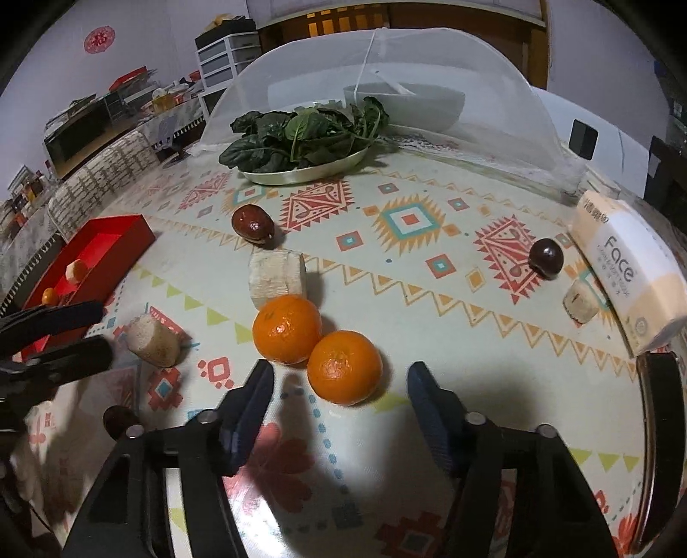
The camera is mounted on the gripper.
Along the camera's viewing axis, point (165, 379) is 14.0cm out.
Point (330, 156) has a depth from the camera of 24.1cm.
Looking at point (351, 271) and point (353, 431), the one further back is point (351, 271).
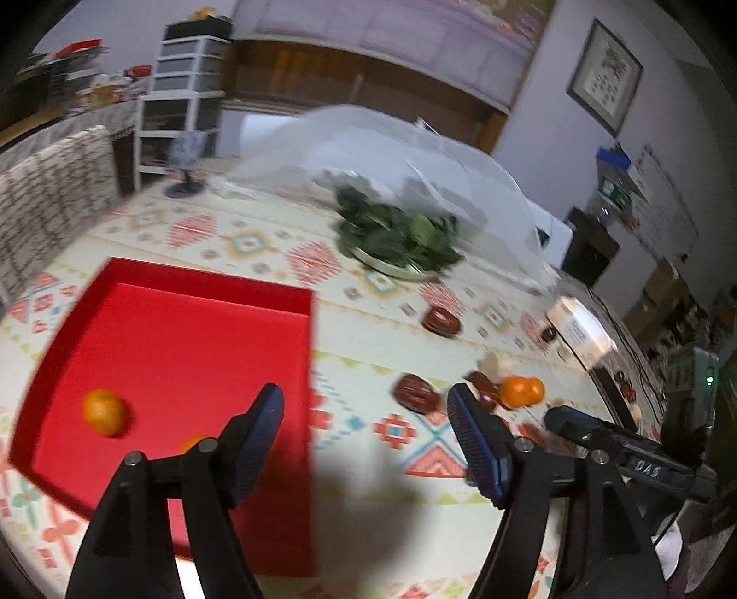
Along the camera's viewing axis, point (201, 162) is 51.6cm out.
Point (276, 103) has a depth from the camera of 117.3cm.
Looking at point (258, 274) and point (318, 344), the one further back is point (258, 274).
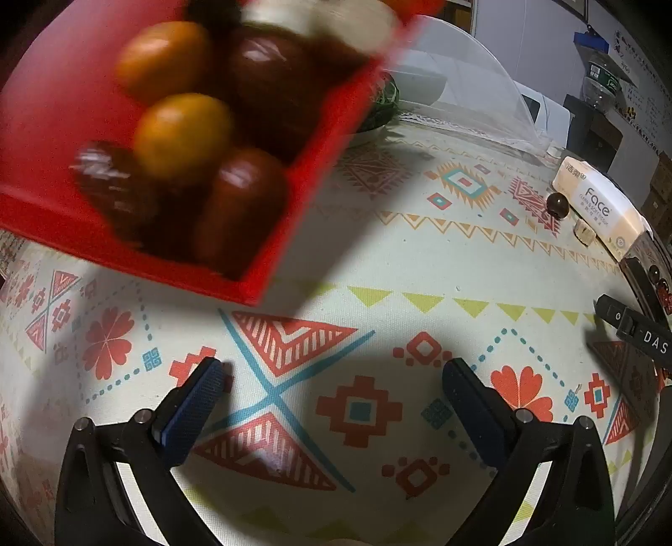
Along the camera's viewing axis, point (450, 282) is 14.4cm out.
Point (391, 359) has a depth from the camera of 11.7cm.
Looking at point (392, 156) and point (402, 406), the one further back is point (392, 156).
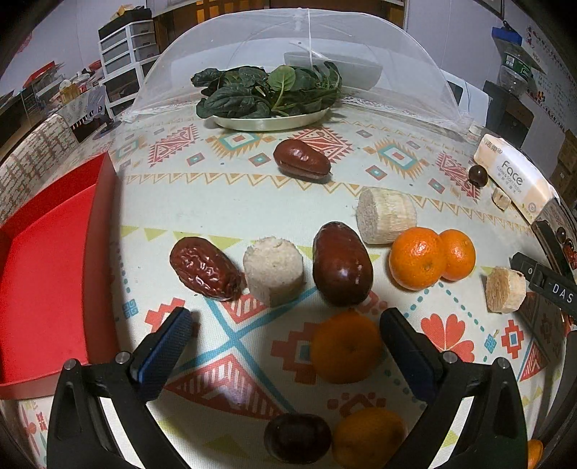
Along the camera's viewing axis, point (136, 293) is 11.9cm out.
Point (393, 153) has a depth from the camera of 21.9cm.
Looking at point (417, 258) and point (398, 185), the one further back is point (398, 185).
